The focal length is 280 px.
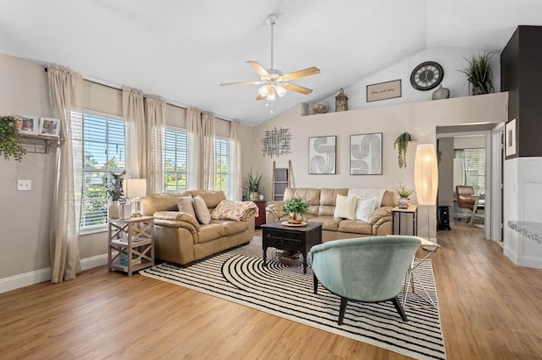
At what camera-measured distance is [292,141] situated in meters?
6.79

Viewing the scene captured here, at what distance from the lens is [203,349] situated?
208 centimetres

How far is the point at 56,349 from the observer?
2.09 m

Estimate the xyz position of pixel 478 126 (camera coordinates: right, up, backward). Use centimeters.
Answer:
(399, 103, -538)

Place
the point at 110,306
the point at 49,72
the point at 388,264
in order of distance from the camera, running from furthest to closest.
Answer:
the point at 49,72, the point at 110,306, the point at 388,264

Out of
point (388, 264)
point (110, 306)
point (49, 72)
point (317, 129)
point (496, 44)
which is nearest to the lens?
point (388, 264)

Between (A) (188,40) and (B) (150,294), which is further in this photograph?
(A) (188,40)

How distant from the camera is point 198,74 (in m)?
4.59

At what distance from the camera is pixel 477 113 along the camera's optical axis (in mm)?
4908

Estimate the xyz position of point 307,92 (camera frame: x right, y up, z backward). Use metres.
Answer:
(0.51, 1.22, -3.91)

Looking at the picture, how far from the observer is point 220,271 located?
12.3 feet

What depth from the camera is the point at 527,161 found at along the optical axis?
396 cm

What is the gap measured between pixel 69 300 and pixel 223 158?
4.18 meters

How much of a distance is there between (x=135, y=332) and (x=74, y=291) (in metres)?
1.38

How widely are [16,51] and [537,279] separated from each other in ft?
21.8

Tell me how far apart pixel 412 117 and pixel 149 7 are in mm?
4798

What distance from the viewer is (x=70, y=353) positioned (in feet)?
6.70

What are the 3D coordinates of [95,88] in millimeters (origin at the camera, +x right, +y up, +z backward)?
(-2489, 1304, -4017)

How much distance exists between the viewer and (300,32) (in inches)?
161

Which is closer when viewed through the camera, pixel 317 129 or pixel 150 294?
pixel 150 294

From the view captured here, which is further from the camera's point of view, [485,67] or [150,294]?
[485,67]

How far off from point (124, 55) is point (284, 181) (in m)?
4.22

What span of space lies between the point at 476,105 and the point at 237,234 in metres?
4.77
